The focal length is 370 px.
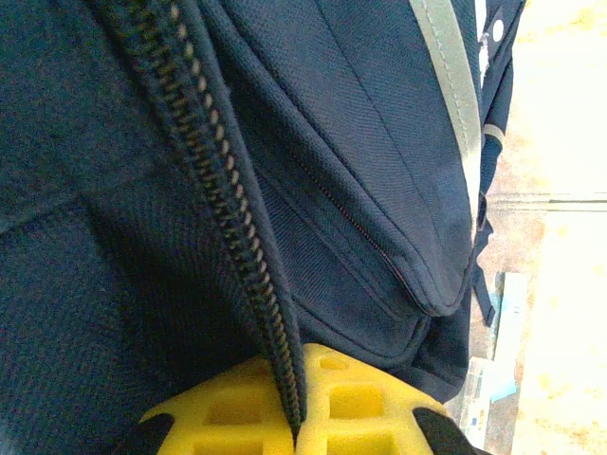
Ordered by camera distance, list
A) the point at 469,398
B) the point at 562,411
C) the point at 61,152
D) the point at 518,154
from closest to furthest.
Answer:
1. the point at 61,152
2. the point at 469,398
3. the point at 518,154
4. the point at 562,411

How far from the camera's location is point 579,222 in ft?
2.36

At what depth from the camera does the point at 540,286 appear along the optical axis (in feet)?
2.37

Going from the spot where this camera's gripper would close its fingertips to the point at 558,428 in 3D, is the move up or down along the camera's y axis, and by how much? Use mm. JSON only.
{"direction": "down", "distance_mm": 303}

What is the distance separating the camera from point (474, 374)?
427 millimetres

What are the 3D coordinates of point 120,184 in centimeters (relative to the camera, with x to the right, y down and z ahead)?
(-3.0, -0.7, 6.3)

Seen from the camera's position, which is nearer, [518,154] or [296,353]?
[296,353]

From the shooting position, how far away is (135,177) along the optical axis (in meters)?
0.06

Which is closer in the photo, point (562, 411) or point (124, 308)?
point (124, 308)

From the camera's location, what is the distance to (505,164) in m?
0.50

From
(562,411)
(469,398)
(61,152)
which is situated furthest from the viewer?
(562,411)

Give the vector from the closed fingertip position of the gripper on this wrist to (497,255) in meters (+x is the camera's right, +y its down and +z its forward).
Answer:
(0.263, 0.001, 0.399)

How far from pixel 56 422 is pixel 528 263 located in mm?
693

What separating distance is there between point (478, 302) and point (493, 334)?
3.41 inches

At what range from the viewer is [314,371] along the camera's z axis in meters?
0.08

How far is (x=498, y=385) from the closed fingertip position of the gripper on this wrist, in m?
0.53

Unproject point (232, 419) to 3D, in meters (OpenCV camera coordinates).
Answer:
(-0.012, 0.034, 0.066)

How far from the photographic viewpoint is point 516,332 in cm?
52.6

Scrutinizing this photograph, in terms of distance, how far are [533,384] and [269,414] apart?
0.78 meters

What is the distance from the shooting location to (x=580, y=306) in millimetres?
667

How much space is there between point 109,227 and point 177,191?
0.048 feet

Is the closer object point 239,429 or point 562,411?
point 239,429

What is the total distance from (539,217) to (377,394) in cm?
71.6

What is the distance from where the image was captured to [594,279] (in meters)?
0.67

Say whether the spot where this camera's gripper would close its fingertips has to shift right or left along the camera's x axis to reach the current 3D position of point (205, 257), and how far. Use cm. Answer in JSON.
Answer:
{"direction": "left", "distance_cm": 1.9}

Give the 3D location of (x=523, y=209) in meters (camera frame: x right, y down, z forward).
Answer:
(0.347, -0.029, 0.573)
